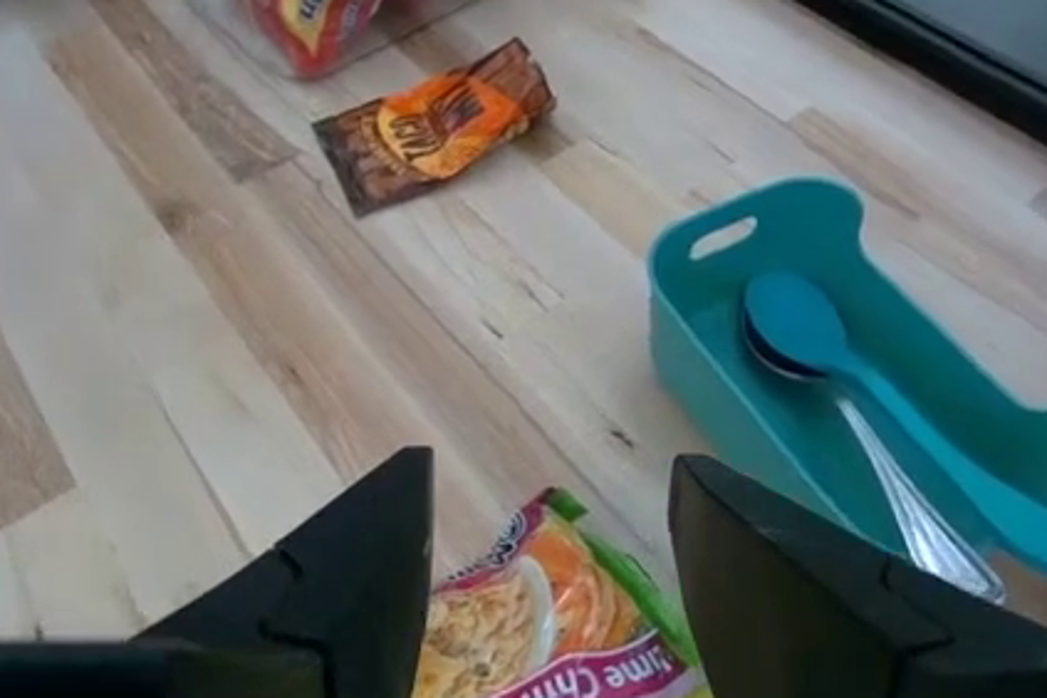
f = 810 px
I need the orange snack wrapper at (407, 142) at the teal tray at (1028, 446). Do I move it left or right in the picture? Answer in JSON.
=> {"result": "right"}
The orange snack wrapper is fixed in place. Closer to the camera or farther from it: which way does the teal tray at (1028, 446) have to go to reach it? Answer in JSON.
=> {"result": "farther"}
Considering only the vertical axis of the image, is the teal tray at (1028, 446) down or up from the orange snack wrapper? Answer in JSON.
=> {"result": "down"}
